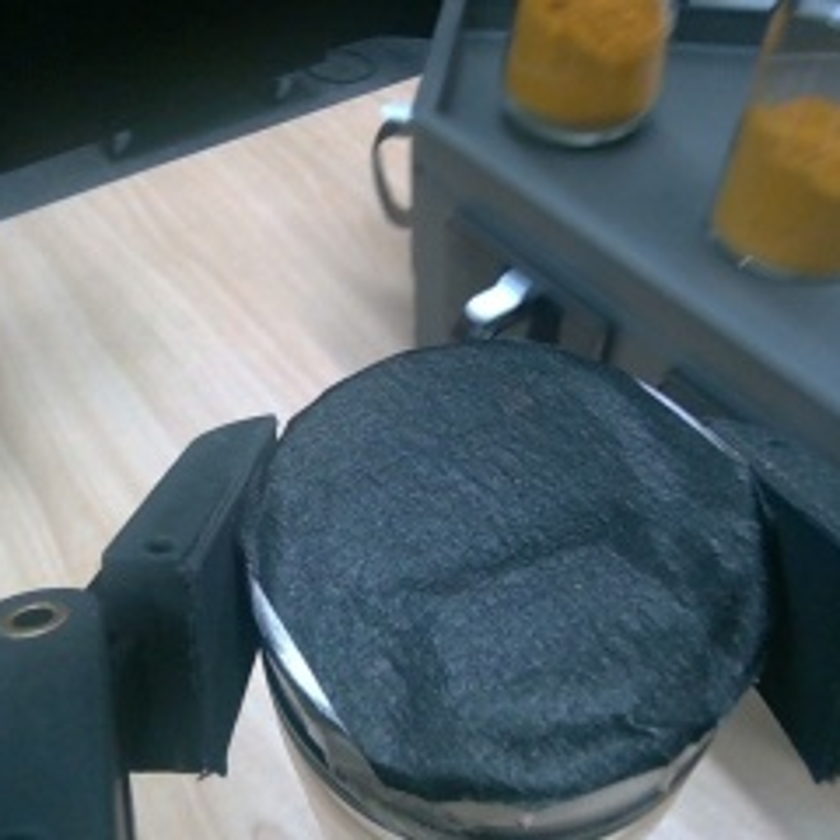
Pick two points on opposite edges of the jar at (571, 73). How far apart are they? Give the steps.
Real span ~ 6.3 cm
Opposite edges: (505, 73), (663, 73)
Span in the image = 663 - 505 = 158 px
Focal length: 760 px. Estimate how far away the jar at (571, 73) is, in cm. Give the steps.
Depth = focal length * real span / span in the image = 760 * 6.3 / 158 = 30.3 cm
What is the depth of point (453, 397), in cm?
9.4
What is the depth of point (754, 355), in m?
0.24
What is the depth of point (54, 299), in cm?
49.5
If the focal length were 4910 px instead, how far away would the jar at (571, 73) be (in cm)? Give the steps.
Depth = focal length * real span / span in the image = 4910 * 6.3 / 158 = 195.8 cm
